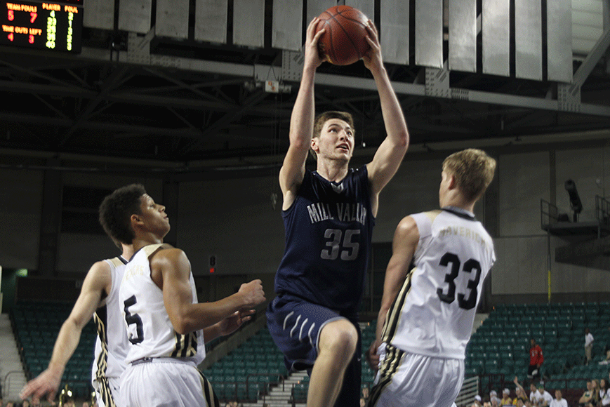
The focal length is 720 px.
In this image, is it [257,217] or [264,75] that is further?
[257,217]

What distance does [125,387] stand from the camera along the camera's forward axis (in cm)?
422

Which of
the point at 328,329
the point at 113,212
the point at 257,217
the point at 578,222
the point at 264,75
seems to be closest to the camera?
the point at 328,329

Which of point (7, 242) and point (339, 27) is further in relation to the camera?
point (7, 242)

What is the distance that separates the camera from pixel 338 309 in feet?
14.1

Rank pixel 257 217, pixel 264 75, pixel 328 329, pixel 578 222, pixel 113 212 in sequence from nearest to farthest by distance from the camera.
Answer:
pixel 328 329
pixel 113 212
pixel 264 75
pixel 578 222
pixel 257 217

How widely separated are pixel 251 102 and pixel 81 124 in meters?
6.20

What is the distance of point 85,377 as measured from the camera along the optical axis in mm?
20279

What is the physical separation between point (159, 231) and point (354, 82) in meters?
14.7

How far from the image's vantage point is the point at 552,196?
23677 mm

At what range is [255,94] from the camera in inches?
813

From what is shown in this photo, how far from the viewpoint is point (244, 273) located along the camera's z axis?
27.2 meters

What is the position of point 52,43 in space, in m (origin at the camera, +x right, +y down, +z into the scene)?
(-5.19, -3.28, 14.76)

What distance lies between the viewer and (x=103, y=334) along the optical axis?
516 centimetres

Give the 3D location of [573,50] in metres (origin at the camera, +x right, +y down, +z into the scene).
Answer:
(8.32, -4.73, 22.25)

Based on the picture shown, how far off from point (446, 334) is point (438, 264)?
1.31 ft

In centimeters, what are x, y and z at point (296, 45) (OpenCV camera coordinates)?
(-21, -401, 1820)

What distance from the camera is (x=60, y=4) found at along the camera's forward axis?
48.2 ft

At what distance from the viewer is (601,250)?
2158 cm

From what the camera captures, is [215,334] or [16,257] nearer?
[215,334]

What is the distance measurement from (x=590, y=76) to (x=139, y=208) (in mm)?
21538

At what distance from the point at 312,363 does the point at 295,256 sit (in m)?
0.65

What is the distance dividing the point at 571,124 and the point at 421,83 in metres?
6.75
